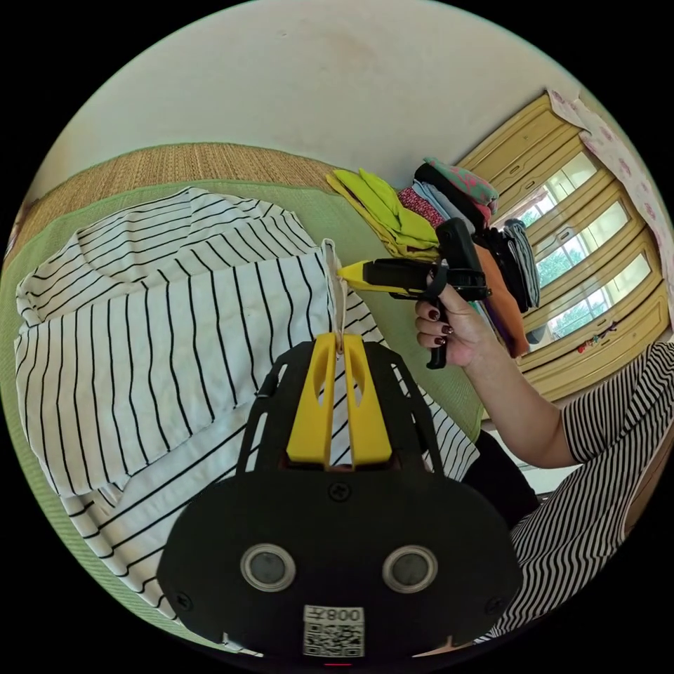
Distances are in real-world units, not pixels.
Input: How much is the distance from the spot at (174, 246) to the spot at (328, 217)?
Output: around 13.4 inches
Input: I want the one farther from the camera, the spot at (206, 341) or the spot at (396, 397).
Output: the spot at (206, 341)
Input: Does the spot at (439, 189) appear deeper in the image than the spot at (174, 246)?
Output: yes
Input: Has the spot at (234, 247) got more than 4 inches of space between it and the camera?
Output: yes
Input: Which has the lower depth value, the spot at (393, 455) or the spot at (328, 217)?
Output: the spot at (393, 455)
